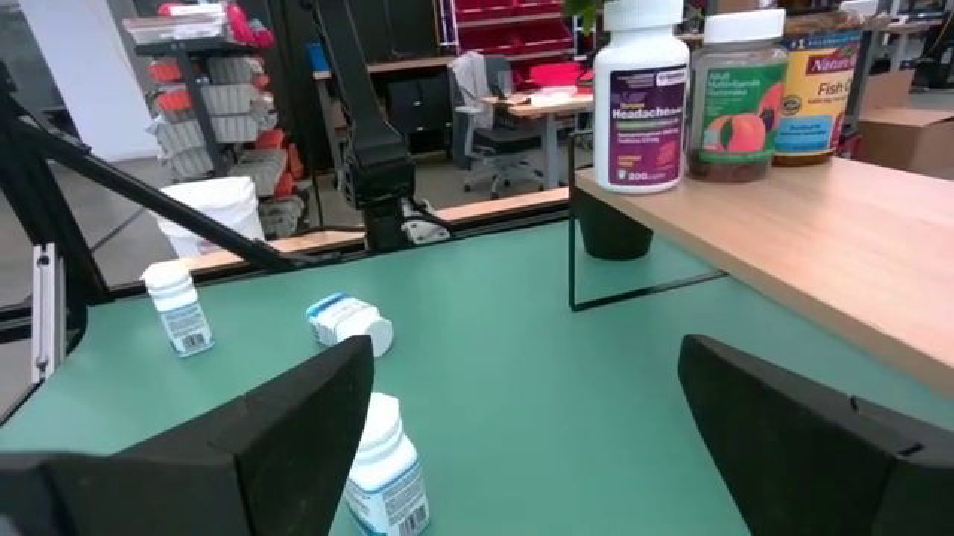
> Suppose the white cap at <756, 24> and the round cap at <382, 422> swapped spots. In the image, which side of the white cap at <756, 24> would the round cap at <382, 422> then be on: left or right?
right
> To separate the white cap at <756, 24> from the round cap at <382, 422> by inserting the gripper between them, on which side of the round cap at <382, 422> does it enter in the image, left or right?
right
